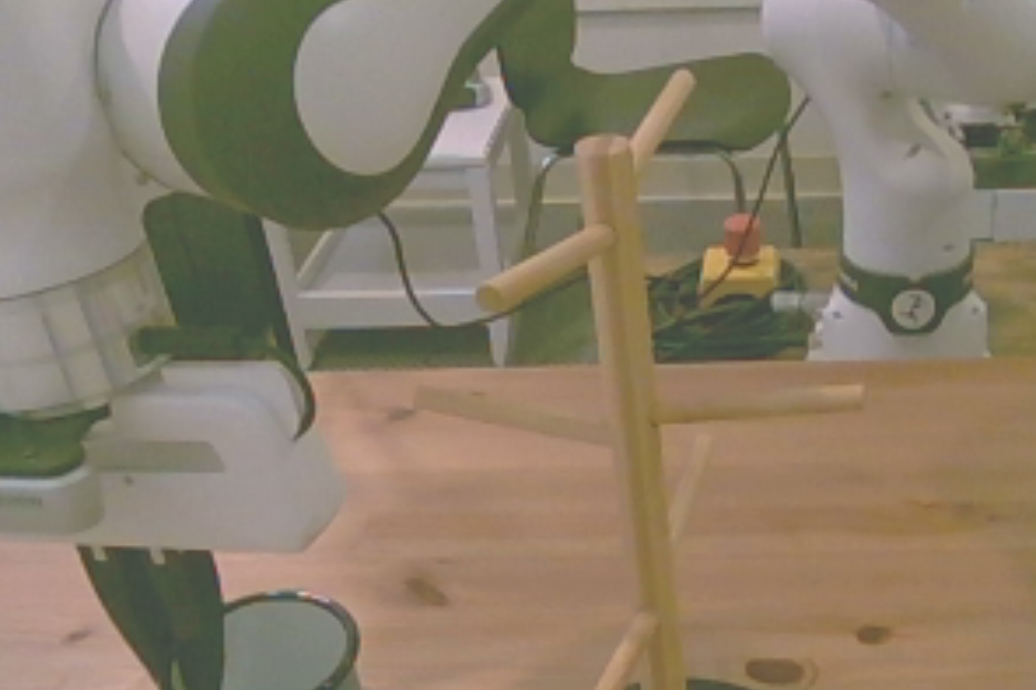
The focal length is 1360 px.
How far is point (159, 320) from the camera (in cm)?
54.3
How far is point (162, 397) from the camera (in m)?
0.532
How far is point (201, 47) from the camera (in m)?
0.466
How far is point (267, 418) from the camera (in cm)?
53.1
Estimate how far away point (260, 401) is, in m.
0.531
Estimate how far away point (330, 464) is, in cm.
56.5
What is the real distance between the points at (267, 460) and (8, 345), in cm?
10.2
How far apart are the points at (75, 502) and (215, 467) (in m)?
0.078
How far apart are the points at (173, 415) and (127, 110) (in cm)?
11.7
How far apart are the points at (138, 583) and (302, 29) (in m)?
0.275
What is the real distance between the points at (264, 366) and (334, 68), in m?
0.122
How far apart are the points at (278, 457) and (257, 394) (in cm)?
2.6
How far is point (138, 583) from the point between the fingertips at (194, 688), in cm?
6.3
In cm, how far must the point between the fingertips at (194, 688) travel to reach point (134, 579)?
6.6
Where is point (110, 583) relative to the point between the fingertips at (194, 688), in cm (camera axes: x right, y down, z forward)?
-2.3, -5.3, -3.8
